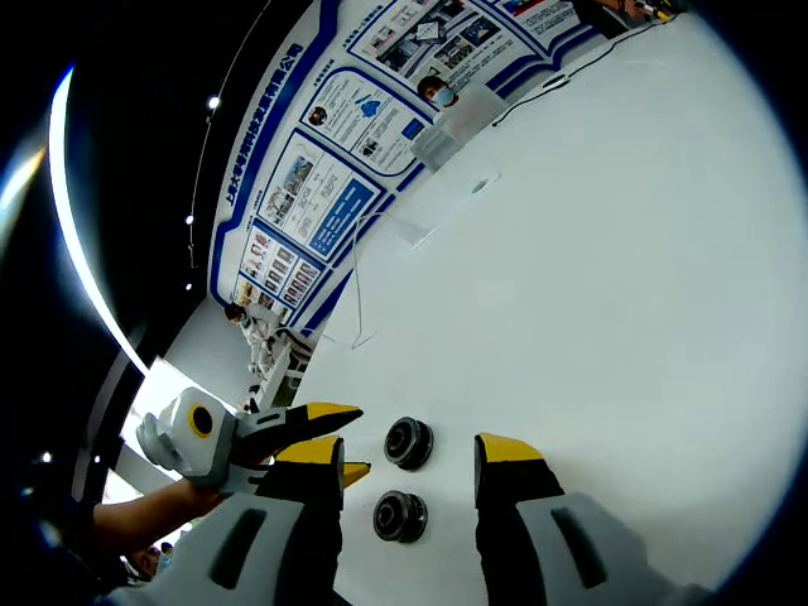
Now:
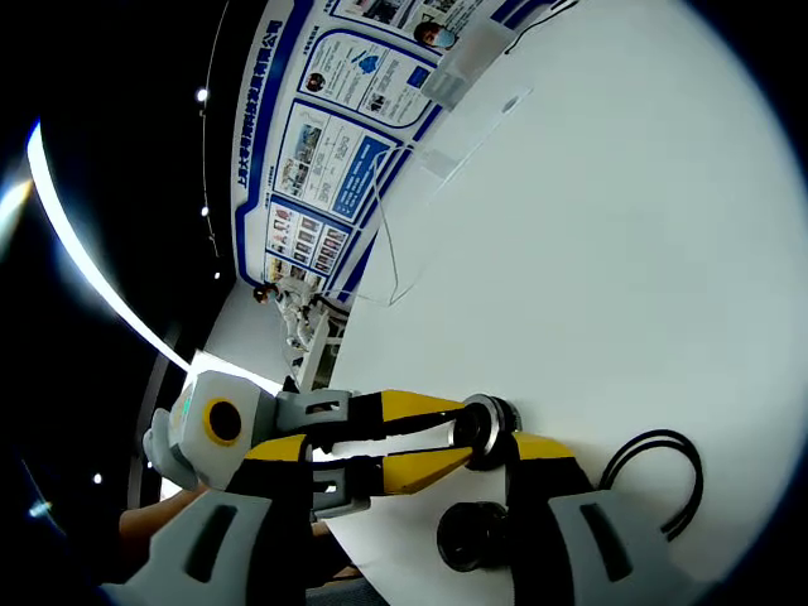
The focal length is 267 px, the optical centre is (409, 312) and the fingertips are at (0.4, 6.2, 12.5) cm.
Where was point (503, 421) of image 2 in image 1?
[422, 435]
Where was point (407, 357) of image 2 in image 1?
[362, 394]
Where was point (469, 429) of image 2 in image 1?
[397, 440]
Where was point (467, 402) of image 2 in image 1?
[399, 421]
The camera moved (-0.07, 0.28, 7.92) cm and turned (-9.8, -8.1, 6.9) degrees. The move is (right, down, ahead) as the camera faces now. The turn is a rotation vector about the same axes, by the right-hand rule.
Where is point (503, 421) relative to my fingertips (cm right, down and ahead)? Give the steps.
In image 1: (422, 435)
Lens distortion: small
Corrected for the turn = (422, 435) rotated by (9.8, 8.1, -6.9) degrees = (470, 381)
Shift in y = 381 − 421 = -40 px
Pixels from centre = 381 − 312 = 69 px
Depth = (focal length × move down − pixels from centre × move ahead) / shift = (267 × 0.28 − 69 × 7.92) / (-40) = (74.76 − 546.48) / (-40) = -471.72 / (-40) = 11.8 cm
Right of the camera ≈ 4.6 cm
Down from the camera ≈ 5.3 cm
Offset = (right, down, depth) − fingertips = (4.6, 5.3, 11.8) − (0.4, 6.2, 12.5) = (4.2, -0.9, -0.7) cm
Between the fingers? maybe
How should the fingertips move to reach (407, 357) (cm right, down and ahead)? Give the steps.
In image 1: (362, 394)
Lens distortion: too large to triangulate
Depth ≈ 30.4 cm
Right of the camera = (x − centre x) × depth / focal length = (407 − 409) × 30.4 / 267 = -0.2 cm
Down from the camera = (y − centre y) × depth / focal length = (357 − 312) × 30.4 / 267 = 5.1 cm
Offset = (right, down, depth) − fingertips = (-0.2, 5.1, 30.4) − (0.4, 6.2, 12.5) = (-0.6, -1.1, 17.9) cm
Between the fingers? no
